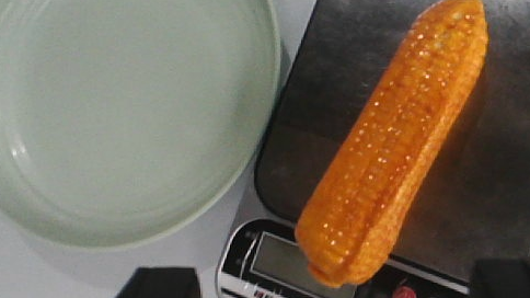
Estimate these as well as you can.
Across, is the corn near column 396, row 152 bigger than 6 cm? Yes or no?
No
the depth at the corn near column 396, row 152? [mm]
The camera sees the corn near column 396, row 152 at a depth of 218 mm.
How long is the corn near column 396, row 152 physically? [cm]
In the real world, the longest dimension of the corn near column 396, row 152 is about 13.5 cm.
